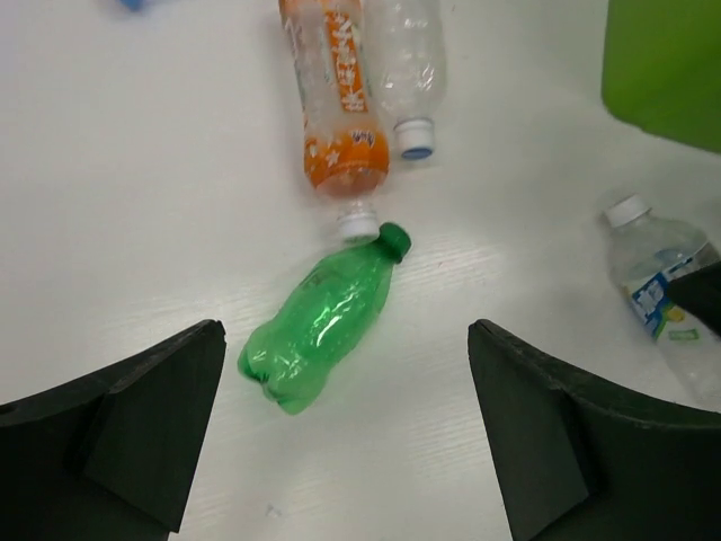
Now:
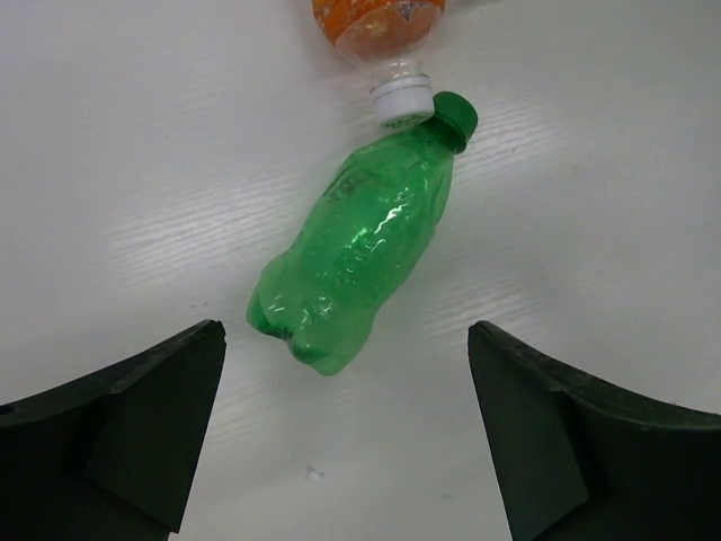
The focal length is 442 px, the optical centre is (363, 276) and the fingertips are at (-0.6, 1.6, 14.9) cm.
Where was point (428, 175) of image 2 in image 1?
[373, 276]
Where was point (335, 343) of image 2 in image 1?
[299, 388]
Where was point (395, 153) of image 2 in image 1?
[351, 260]
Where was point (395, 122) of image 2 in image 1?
[352, 239]
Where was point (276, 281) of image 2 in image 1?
[261, 339]
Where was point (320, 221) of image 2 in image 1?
[295, 301]
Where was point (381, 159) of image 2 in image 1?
[341, 262]
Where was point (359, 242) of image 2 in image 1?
[322, 317]
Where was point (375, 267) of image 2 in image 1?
[332, 335]
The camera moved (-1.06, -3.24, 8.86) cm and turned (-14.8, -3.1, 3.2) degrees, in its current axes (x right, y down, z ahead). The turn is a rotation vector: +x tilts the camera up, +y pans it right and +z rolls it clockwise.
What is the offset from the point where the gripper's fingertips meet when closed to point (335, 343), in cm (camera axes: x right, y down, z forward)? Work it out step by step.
In image 1: (299, 388)
Lens distortion: small
Corrected for the turn = (299, 388) rotated by (14.8, 3.1, -3.2) degrees = (328, 274)
Shift in y = 274 - 343 = -69 px
Pixels from centre = 274 - 276 = -2 px
Depth = (focal length * move down - pixels from centre * move ahead) / shift = (442 * (-3.24) - (-2) * 8.86) / (-69) = (-1432.08 - (-17.72)) / (-69) = -1414.36 / (-69) = 20.5 cm
Right of the camera = (x - centre x) * depth / focal length = (335 - 363) * 20.5 / 442 = -1.3 cm
Down from the camera = (y - centre y) * depth / focal length = (343 - 276) * 20.5 / 442 = 3.1 cm
Offset = (right, down, depth) - fingertips = (-1.3, 3.1, 20.5) - (-0.6, 1.6, 14.9) = (-0.7, 1.5, 5.6) cm
If I closed now, would that point be between the fingertips? no
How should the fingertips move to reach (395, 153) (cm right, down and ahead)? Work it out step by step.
In image 1: (351, 260)
Lens distortion: small
Corrected for the turn = (351, 260) rotated by (14.8, 3.1, -3.2) degrees = (371, 142)
Shift in x = 371 - 395 = -24 px
Pixels from centre = 371 - 363 = 8 px
Depth = (focal length * move right - pixels from centre * move ahead) / shift = (442 * (-1.06) - 8 * 8.86) / (-24) = (-468.52 - 70.88) / (-24) = -539.4 / (-24) = 22.5 cm
Right of the camera = (x - centre x) * depth / focal length = (395 - 363) * 22.5 / 442 = 1.6 cm
Down from the camera = (y - centre y) * depth / focal length = (153 - 276) * 22.5 / 442 = -6.3 cm
Offset = (right, down, depth) - fingertips = (1.6, -6.3, 22.5) - (-0.6, 1.6, 14.9) = (2.2, -7.9, 7.6) cm
If I closed now, would that point be between the fingertips? no
